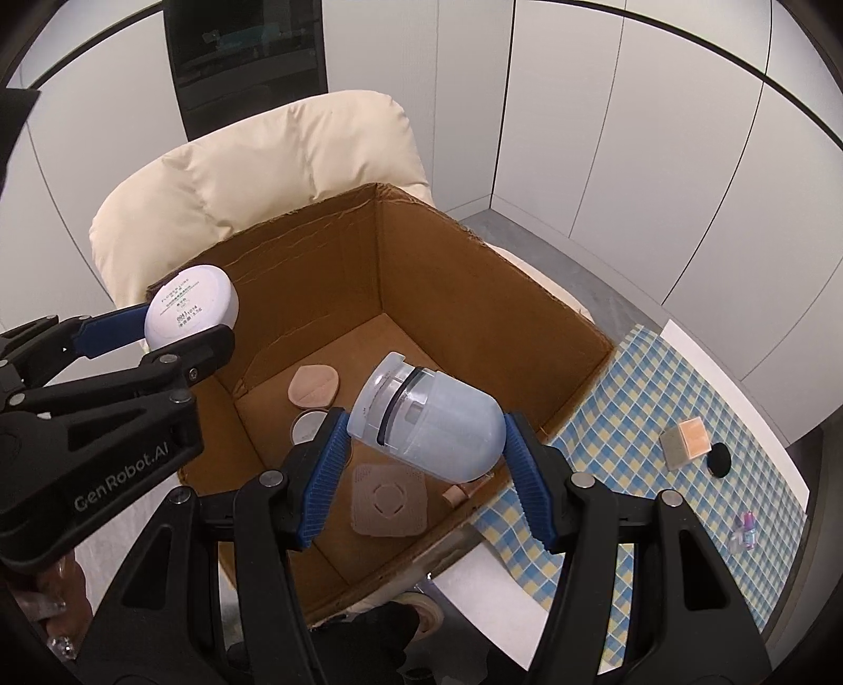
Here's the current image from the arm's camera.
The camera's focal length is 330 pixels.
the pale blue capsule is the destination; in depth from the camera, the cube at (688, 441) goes closer
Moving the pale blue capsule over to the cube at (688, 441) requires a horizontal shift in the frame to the right.
